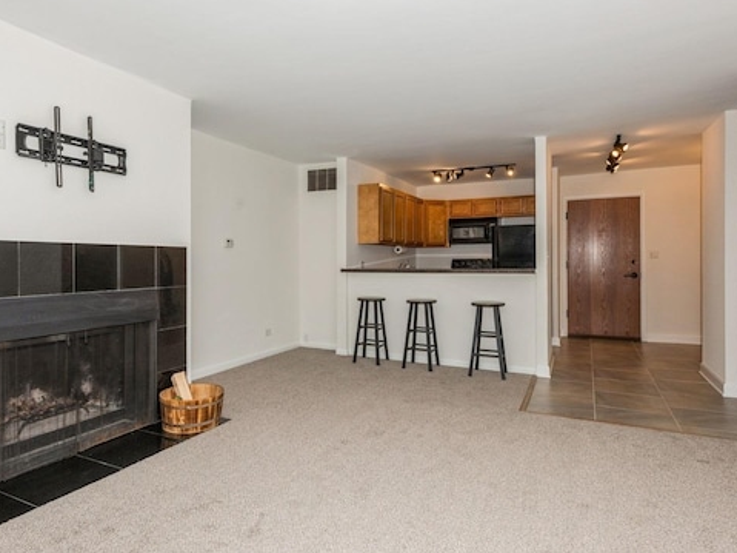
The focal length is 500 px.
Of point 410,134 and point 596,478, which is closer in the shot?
point 596,478

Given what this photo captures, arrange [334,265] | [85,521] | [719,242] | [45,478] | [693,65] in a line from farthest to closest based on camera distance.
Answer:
[334,265] → [719,242] → [693,65] → [45,478] → [85,521]

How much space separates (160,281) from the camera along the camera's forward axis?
11.7 feet

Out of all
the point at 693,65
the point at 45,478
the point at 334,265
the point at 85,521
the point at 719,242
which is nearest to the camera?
the point at 85,521

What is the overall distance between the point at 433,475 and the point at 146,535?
1.48 m

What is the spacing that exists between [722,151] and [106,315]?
520 cm

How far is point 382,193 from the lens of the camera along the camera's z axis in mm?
6525

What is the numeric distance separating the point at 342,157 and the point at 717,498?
4787 millimetres

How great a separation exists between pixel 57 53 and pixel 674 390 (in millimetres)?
5568

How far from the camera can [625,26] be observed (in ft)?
9.28

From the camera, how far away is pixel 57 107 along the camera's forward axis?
2.81m

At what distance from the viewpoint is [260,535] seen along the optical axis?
2195mm

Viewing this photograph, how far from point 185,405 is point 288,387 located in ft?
4.66

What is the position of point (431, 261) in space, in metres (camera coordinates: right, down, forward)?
(1.06, -0.27, 8.75)

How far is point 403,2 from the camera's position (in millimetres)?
2458

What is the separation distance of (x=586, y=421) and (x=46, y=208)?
3923 millimetres

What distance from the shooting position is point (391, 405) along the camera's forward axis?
4156 millimetres

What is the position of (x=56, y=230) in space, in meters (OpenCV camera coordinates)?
(-1.86, -0.27, 2.85)

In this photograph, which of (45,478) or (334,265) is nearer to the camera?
(45,478)

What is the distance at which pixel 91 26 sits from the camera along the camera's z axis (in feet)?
8.54

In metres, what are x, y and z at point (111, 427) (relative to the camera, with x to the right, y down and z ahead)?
(-1.69, 0.99, 3.24)

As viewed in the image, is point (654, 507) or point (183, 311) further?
point (183, 311)

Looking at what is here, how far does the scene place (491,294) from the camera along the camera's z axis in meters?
5.63
